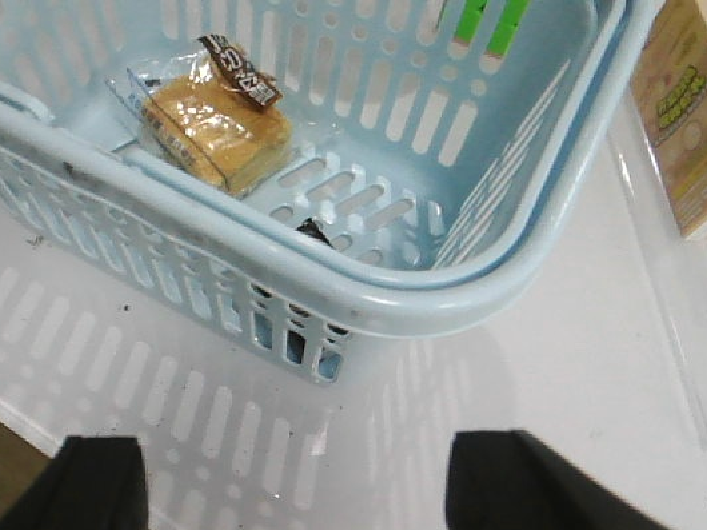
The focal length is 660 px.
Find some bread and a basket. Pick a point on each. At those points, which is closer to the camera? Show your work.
Bread: at (228, 143), depth ≈ 39.5 cm
Basket: at (439, 190), depth ≈ 43.9 cm
Depths: 39.5 < 43.9
Answer: bread
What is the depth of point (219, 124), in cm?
39.8
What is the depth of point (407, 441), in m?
0.38
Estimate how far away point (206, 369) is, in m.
0.39
